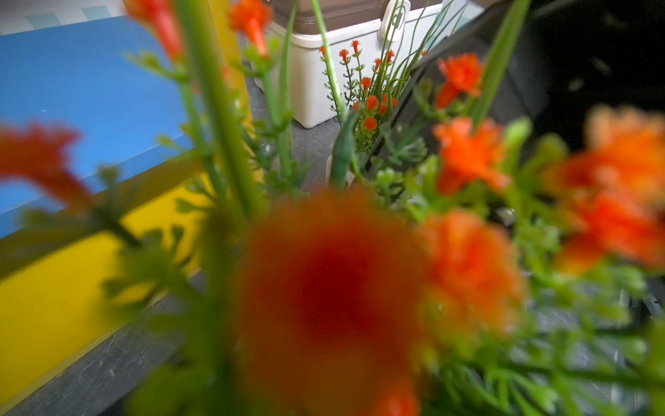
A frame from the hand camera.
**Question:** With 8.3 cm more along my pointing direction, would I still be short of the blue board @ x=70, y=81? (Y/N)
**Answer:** Y

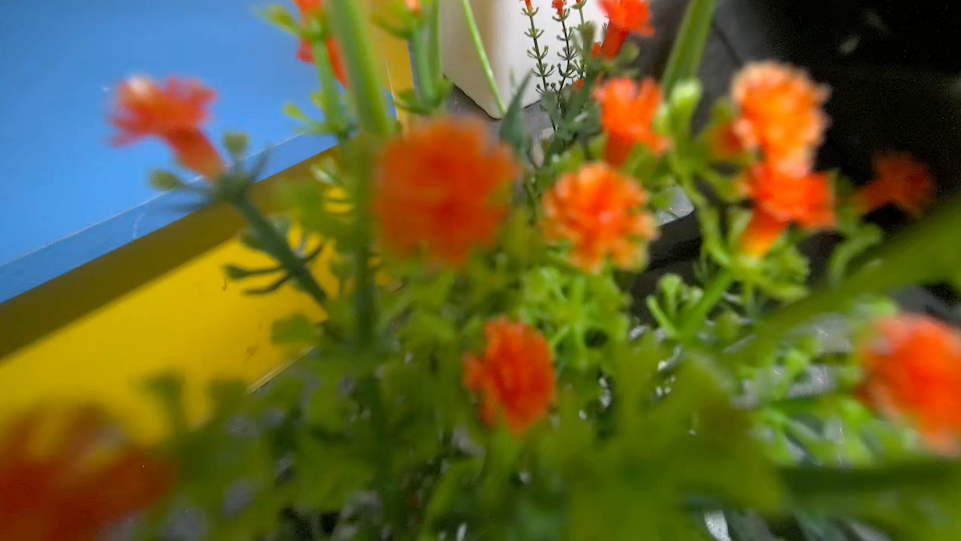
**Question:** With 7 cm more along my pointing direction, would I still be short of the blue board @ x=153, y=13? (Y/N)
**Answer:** Y

